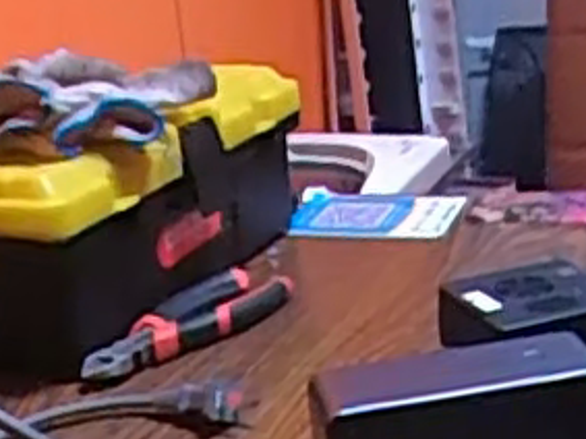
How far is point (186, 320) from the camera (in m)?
0.70
